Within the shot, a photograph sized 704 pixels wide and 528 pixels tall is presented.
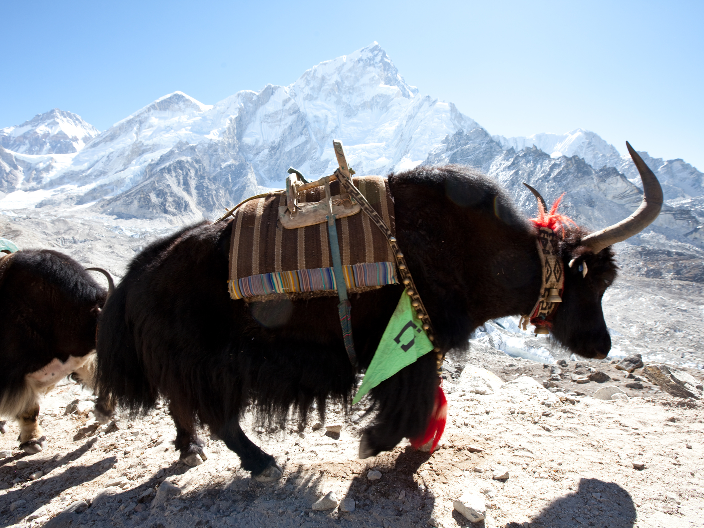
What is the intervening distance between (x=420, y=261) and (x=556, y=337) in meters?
0.88

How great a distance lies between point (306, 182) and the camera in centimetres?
204

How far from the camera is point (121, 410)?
2125 mm

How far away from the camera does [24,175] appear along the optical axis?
259 feet

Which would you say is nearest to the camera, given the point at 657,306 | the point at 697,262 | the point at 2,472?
the point at 2,472

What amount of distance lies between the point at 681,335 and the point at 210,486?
21816mm

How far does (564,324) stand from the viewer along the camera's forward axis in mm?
1914

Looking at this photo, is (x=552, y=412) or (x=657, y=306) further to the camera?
(x=657, y=306)

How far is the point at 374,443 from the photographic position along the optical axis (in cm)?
173

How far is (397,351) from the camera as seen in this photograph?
1643 mm

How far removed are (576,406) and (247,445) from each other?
2.39m

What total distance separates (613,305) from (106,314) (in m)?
25.6

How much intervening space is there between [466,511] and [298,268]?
49.9 inches

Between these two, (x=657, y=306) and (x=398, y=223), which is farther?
(x=657, y=306)

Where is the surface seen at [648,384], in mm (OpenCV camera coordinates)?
(2740, 1111, 3547)

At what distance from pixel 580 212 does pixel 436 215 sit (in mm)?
44087

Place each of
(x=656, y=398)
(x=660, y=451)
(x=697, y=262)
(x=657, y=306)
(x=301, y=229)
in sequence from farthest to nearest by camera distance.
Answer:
(x=697, y=262), (x=657, y=306), (x=656, y=398), (x=660, y=451), (x=301, y=229)

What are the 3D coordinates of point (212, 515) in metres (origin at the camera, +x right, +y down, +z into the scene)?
(-0.64, 1.15, 1.76)

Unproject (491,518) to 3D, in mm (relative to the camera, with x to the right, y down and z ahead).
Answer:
(605, 1106, 1673)

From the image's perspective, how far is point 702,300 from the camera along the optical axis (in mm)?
21563

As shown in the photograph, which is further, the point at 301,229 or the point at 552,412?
the point at 552,412

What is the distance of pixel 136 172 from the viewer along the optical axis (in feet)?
238

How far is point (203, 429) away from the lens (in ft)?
6.80
